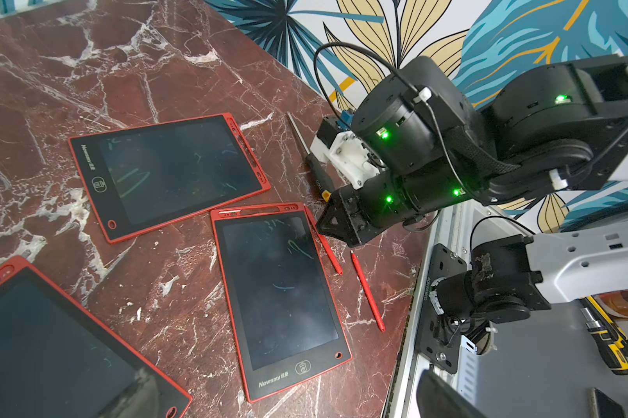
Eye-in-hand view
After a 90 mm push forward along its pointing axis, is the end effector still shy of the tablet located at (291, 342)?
Yes
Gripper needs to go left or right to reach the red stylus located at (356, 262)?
right
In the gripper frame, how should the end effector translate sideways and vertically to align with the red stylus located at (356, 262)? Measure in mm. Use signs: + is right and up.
(+109, -135)
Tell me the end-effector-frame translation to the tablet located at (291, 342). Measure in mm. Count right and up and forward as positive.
(+6, -173, +171)
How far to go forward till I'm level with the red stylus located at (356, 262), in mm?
283
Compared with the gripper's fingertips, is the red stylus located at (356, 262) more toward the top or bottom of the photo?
Top
